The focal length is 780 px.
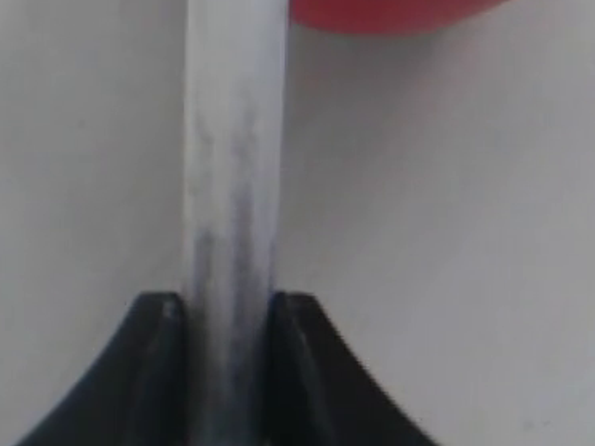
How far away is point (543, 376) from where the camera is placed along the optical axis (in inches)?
10.87

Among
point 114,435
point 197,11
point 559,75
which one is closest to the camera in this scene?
point 114,435

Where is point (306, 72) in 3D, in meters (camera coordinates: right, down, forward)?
(0.003, -0.050, 0.259)

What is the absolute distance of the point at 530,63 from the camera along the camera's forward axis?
26.0 centimetres

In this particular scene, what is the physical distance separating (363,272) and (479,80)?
0.074 meters

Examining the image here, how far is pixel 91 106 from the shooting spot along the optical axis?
0.260 m

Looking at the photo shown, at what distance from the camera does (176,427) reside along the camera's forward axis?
10.6 cm

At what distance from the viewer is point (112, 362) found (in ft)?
0.305

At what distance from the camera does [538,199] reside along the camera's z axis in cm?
26.7

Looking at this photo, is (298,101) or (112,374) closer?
(112,374)

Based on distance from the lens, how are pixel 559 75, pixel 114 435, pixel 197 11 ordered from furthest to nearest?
pixel 559 75
pixel 197 11
pixel 114 435

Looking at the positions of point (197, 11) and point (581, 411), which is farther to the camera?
point (581, 411)

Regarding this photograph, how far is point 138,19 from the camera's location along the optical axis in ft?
0.841

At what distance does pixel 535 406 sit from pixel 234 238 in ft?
0.615

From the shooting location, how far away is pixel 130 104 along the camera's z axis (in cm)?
26.1

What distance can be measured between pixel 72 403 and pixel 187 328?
38 millimetres

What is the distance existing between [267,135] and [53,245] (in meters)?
0.168

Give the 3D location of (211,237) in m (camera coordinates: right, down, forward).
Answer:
(-0.013, 0.002, 0.122)

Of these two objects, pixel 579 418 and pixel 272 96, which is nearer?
pixel 272 96

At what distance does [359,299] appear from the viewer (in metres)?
0.271

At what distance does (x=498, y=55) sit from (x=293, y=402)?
0.193m

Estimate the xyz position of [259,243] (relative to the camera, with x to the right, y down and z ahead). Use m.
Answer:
(-0.006, 0.003, 0.123)

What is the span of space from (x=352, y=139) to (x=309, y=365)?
0.174 metres
